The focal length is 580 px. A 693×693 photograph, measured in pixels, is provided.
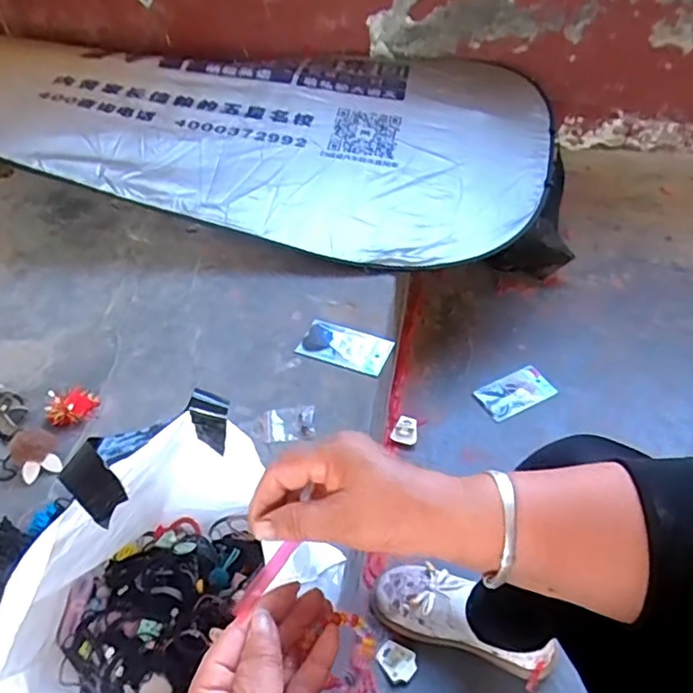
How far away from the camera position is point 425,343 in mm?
1165

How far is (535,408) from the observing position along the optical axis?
104.0 centimetres

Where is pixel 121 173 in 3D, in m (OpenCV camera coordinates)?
(-0.422, -0.325, 1.087)

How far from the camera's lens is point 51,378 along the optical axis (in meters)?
0.876

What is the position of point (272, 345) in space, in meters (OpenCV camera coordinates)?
(-0.116, -0.002, 0.910)

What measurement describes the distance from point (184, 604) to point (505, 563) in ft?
1.206

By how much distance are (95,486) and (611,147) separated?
5.519 feet

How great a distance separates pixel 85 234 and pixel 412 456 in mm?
788

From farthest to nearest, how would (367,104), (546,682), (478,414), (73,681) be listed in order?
(367,104), (478,414), (546,682), (73,681)

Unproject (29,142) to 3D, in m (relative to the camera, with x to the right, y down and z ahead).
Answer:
(-0.611, -0.394, 1.116)

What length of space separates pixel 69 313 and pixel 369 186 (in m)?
0.615

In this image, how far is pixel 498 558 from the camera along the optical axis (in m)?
0.310

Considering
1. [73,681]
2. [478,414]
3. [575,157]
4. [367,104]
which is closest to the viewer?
[73,681]

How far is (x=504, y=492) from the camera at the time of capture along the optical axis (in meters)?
0.323

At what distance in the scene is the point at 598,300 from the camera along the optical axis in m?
1.248

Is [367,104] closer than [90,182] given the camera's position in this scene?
No

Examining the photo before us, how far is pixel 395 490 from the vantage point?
1.033 feet

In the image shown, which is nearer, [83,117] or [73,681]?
[73,681]

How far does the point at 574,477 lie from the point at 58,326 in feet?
2.902

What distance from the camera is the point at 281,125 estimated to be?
126.9 centimetres

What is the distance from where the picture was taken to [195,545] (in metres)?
0.615

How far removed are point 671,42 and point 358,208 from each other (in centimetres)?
95.3

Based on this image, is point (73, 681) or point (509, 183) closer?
point (73, 681)
